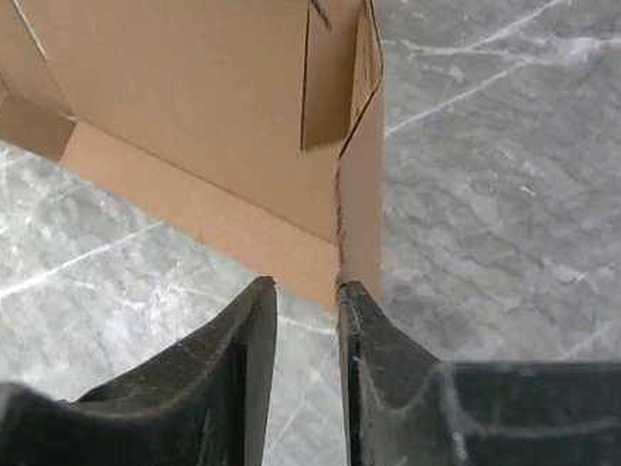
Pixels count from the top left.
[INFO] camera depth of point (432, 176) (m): 0.255
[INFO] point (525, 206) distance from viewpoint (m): 0.238
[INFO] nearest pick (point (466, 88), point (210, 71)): point (210, 71)
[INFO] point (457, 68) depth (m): 0.263
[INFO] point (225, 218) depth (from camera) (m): 0.281
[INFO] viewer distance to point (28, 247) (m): 0.320
